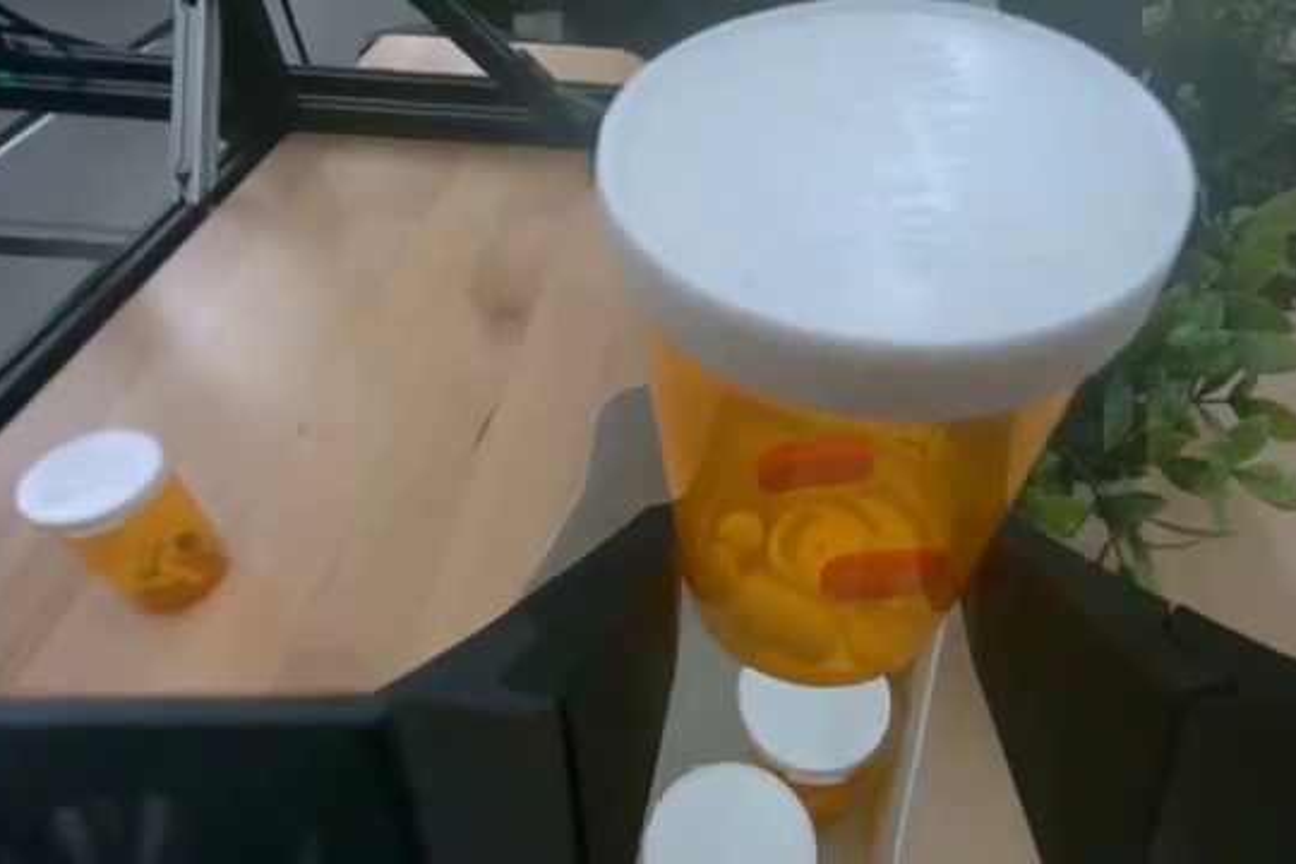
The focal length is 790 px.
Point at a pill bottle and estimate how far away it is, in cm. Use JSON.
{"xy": [102, 493], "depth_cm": 28.0}
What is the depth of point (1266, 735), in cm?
5.3
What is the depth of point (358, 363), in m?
0.43
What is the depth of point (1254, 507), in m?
0.39
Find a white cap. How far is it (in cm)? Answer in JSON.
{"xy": [896, 178], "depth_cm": 6.1}
